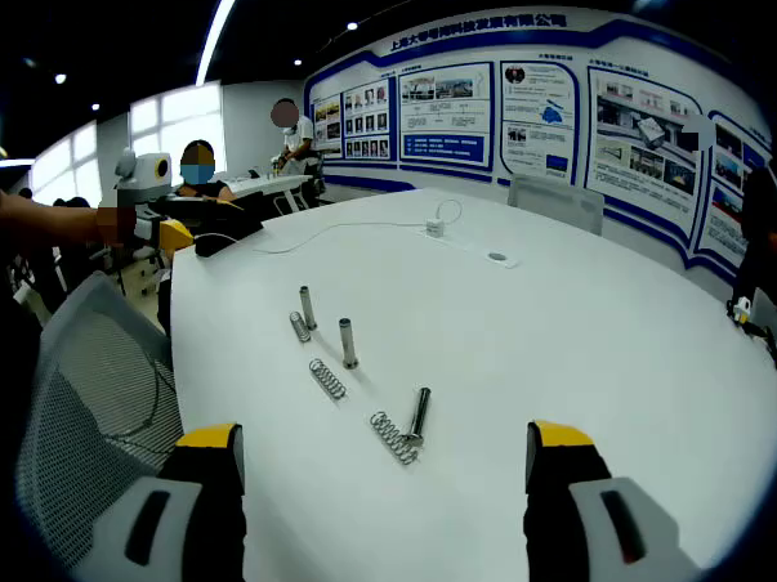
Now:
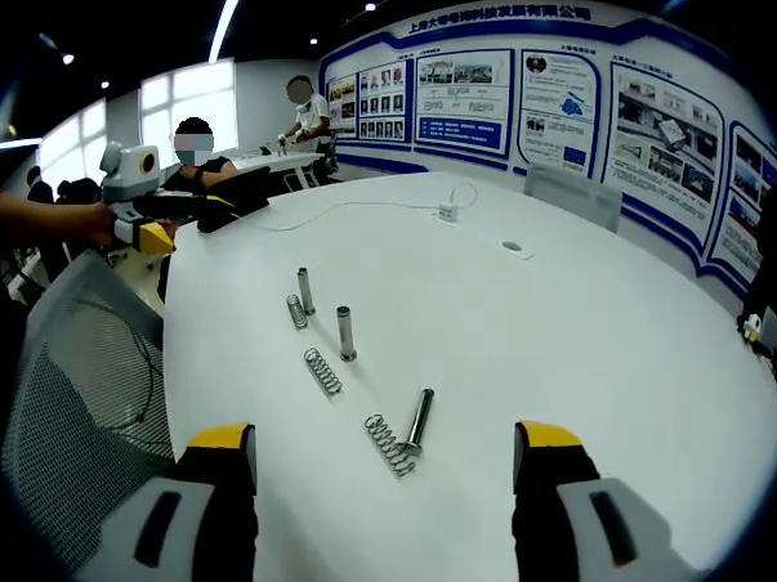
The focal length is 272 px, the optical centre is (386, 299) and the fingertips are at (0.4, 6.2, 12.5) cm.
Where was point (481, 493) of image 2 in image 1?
[483, 481]
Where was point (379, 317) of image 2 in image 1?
[377, 328]
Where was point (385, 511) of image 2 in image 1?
[393, 498]
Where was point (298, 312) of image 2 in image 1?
[301, 327]
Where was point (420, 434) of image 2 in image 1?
[420, 427]
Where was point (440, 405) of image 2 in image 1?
[437, 403]
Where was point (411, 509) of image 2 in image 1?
[416, 496]
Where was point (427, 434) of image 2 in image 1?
[427, 427]
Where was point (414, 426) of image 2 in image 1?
[414, 421]
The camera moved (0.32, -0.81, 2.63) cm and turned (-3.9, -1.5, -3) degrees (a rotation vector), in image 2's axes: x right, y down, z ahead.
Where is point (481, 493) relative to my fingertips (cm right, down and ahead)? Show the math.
In image 1: (483, 481)
Lens distortion: too large to triangulate
Estimated depth ~ 15.0 cm
Right of the camera ~ 6.8 cm
Down from the camera ~ 14.0 cm
From the fingertips = (right, down, depth) - fingertips = (6.8, 14.0, 15.0) - (0.4, 6.2, 12.5) = (6.4, 7.8, 2.5) cm
Between the fingers? no
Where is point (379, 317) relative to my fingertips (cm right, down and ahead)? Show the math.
In image 1: (377, 328)
Lens distortion: small
Without the rotation = (377, 328) rotated by (3.9, 1.5, 3) degrees = (383, 309)
Disparity in y = 309 - 317 = -8 px, too small to triangulate
Estimated depth ~ 31.3 cm
Right of the camera = (x - centre x) * depth / focal length = (379 - 386) * 31.3 / 272 = -0.8 cm
Down from the camera = (y - centre y) * depth / focal length = (317 - 299) * 31.3 / 272 = 2.1 cm
From the fingertips = (right, down, depth) - fingertips = (-0.8, 2.1, 31.3) - (0.4, 6.2, 12.5) = (-1.2, -4.1, 18.8) cm
Between the fingers? no
